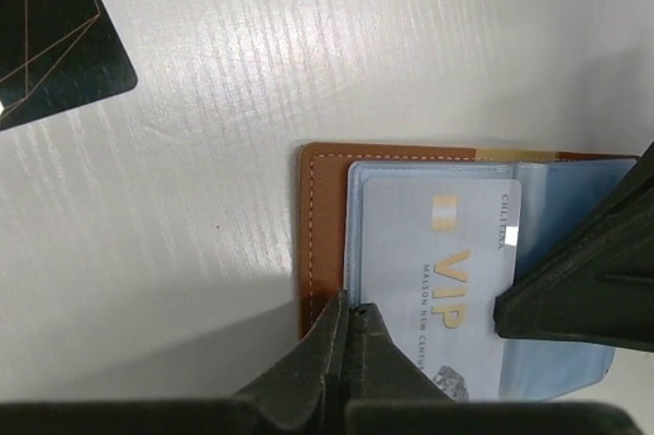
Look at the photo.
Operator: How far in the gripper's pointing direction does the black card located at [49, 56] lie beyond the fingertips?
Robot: 0.8 in
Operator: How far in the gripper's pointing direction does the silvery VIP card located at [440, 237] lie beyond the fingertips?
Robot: 0.9 in
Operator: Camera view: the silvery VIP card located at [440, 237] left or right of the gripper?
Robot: right
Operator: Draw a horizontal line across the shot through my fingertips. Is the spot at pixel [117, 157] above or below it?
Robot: above
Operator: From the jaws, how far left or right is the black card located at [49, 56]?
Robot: 2.6 in left
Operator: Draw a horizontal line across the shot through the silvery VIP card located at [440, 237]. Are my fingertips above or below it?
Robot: below
